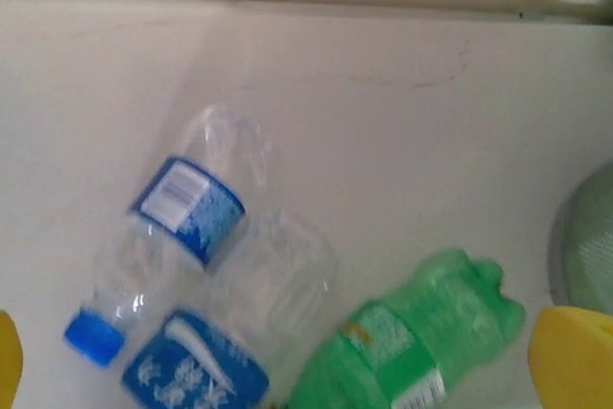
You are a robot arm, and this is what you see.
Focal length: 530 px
Which way, right or left, would the blue-capped bottle at 187,214 travel in the picture if someone kicked it straight at the green bottle at 391,363?
=> right
Would pushing the green bottle at 391,363 to the right, as seen from the camera, move it toward the blue-capped bottle at 187,214?
=> no
